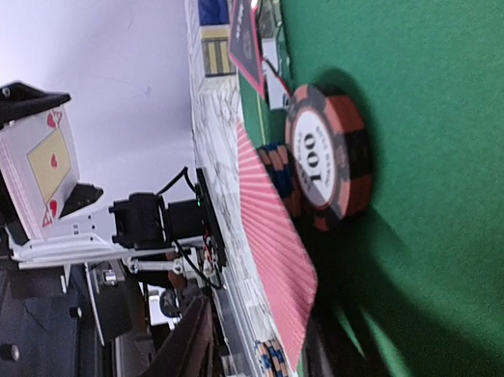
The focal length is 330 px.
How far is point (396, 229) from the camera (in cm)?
6.6
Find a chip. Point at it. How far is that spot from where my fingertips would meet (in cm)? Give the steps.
Where the fingertips would meet: pixel (257, 311), depth ≈ 9.4 cm
Chip: pixel (326, 138), depth ≈ 7.8 cm
Forward = object depth - fingertip depth = 7.8 - 9.4 = -1.6 cm
Right of the fingertips ≈ 1.6 cm
Down from the fingertips ≈ -5.3 cm
Total distance = √(forward² + right² + down²) = √((-1.6)² + 1.6² + (-5.3)²) = 5.8 cm
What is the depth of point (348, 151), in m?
0.070
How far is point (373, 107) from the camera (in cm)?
6.9
